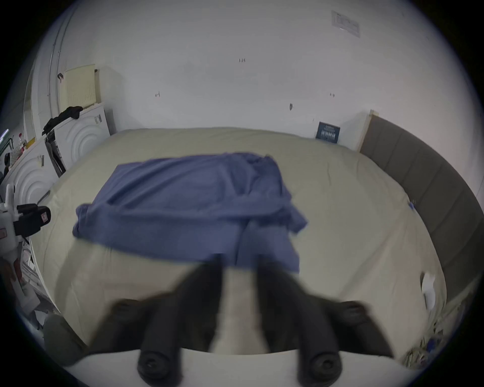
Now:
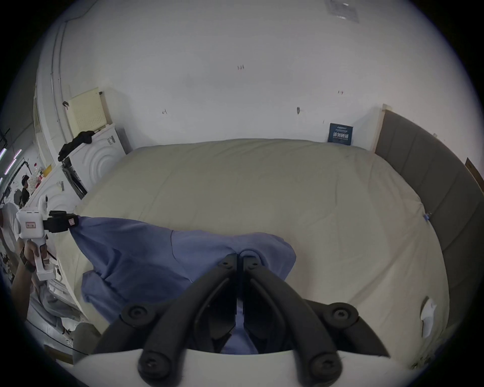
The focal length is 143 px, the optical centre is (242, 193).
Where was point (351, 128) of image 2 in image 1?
[338, 128]
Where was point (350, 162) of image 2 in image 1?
[338, 156]
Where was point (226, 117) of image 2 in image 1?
[220, 105]
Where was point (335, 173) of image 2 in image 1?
[325, 162]
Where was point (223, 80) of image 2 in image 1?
[222, 69]
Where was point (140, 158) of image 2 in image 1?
[125, 138]
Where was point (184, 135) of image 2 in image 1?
[174, 120]
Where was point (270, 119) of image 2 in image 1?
[262, 112]
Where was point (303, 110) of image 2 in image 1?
[295, 107]
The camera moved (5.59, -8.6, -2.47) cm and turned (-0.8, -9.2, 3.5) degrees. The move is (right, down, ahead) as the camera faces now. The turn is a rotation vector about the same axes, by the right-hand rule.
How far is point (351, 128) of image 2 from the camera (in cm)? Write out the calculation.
Match in image 1: (338, 128)
Lens distortion: too large to triangulate
Estimated depth ≈ 71.6 cm
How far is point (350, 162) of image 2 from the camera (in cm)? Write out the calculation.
Match in image 1: (338, 156)
Lens distortion: too large to triangulate
Estimated depth ≈ 57.1 cm
